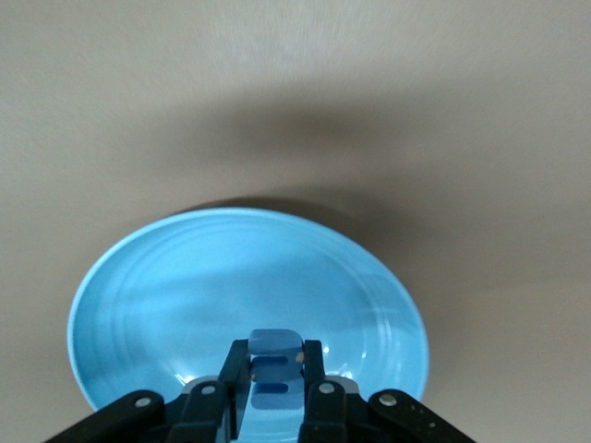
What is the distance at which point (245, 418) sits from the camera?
0.235 metres

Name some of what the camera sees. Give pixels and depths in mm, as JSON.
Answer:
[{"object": "blue plate", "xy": [166, 305], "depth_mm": 202}]

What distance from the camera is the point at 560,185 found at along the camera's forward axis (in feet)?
0.589

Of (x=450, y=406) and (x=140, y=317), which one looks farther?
(x=450, y=406)

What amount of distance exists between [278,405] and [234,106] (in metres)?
0.134

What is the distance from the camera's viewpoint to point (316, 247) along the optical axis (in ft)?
0.594

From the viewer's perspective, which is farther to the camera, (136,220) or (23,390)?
(23,390)

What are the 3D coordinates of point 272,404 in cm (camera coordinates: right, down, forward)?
(-1.1, 7.4, 14.7)

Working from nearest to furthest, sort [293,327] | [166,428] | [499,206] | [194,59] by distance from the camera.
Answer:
[166,428]
[194,59]
[499,206]
[293,327]

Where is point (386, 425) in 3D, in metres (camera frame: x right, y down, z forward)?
(0.025, 0.057, 0.101)

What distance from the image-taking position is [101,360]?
20.4 centimetres

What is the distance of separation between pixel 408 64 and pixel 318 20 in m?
0.045

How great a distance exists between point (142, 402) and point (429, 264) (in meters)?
0.153

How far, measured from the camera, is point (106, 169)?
0.181 meters

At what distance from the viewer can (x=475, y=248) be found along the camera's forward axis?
0.633ft

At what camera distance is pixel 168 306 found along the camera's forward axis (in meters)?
0.203

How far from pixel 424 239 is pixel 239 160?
105 mm

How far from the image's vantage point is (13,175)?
183 mm
